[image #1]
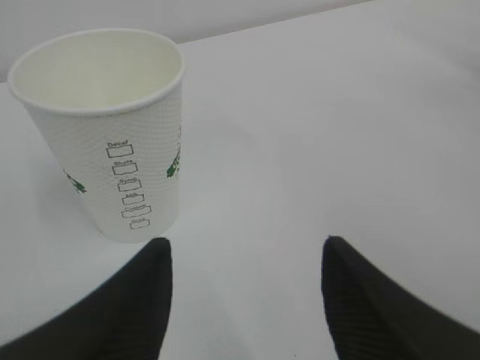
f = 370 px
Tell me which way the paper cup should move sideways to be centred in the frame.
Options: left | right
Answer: right
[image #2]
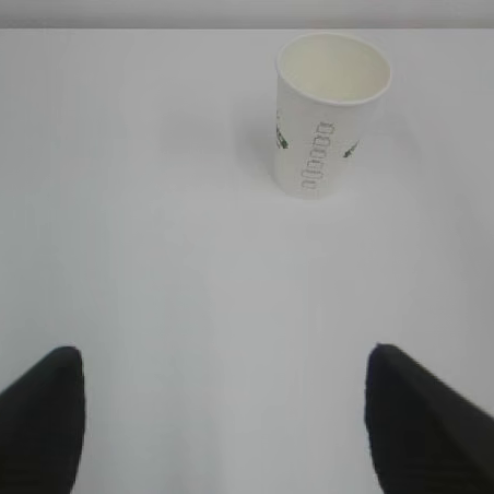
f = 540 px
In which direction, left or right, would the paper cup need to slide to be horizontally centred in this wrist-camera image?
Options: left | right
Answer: left
